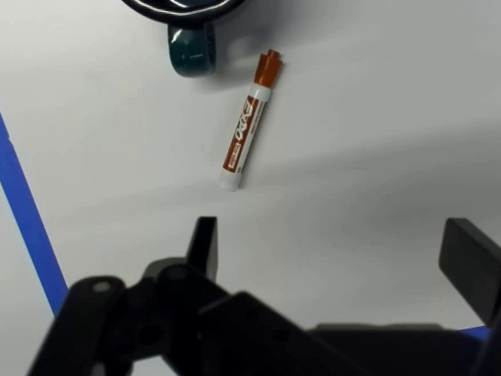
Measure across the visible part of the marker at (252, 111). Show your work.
Physical size ≈ 12.5 cm
Endpoints: (225, 188), (274, 51)
Apparent size = sqrt((274 - 225)^2 + (188 - 51)^2) = 145 px
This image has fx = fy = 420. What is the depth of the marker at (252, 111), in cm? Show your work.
Depth = focal length * physical size / apparent size = 420 * 12.5 / 145 = 36.2 cm
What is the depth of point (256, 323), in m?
0.09
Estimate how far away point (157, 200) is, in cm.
38.6
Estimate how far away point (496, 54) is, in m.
0.34
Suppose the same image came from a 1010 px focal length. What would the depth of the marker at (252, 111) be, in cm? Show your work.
Depth = focal length * physical size / apparent size = 1010 * 12.5 / 145 = 87.1 cm
